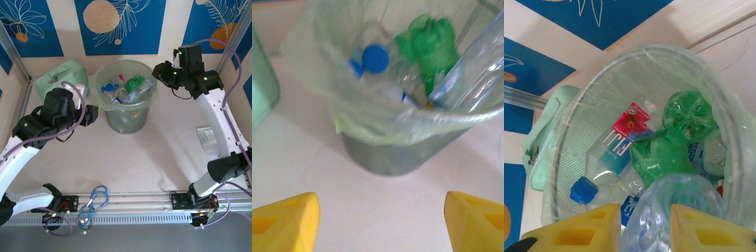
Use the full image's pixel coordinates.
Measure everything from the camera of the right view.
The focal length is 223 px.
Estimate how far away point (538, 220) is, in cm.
76.4
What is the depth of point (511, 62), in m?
0.620
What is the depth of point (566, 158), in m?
0.317
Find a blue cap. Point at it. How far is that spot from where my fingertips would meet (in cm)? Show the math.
Where the fingertips would meet: at (645, 214), depth ≈ 9.4 cm
Blue cap: at (582, 192), depth ≈ 29.7 cm
Ahead = object depth − fingertip depth = 29.7 − 9.4 = 20.3 cm
Right of the fingertips ≈ -8.1 cm
Down from the fingertips ≈ 4.3 cm
Distance = √(ahead² + right² + down²) = √(20.3² + (-8.1)² + 4.3²) = 22.3 cm
